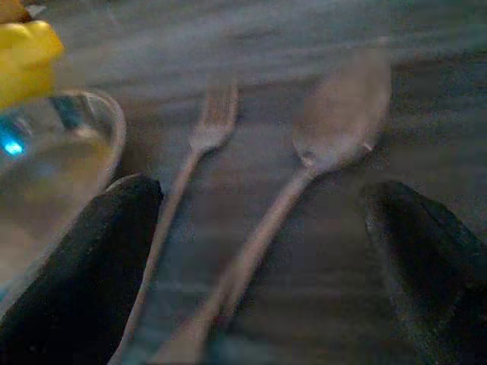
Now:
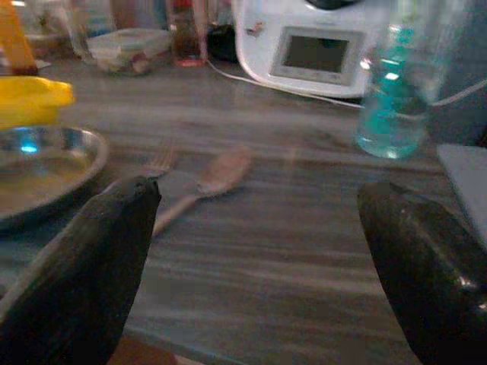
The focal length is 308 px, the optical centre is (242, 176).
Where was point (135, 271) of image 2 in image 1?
on the gripper
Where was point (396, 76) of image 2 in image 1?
out of view
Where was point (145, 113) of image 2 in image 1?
[174, 38]
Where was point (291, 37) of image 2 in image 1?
out of view
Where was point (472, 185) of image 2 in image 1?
out of view
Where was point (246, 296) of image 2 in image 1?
out of view
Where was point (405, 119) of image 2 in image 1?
out of view
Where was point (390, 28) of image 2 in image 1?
out of view
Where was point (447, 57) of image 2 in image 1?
out of view
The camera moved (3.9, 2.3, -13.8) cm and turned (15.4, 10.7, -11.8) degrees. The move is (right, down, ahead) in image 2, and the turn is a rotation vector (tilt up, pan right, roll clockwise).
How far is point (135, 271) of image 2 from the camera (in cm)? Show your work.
Same point in image 1: it moves with the camera, so can't triangulate
Depth ~ 7.8 cm
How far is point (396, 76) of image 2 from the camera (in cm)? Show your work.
Same point in image 1: out of view, so can't triangulate
Depth ~ 28.3 cm
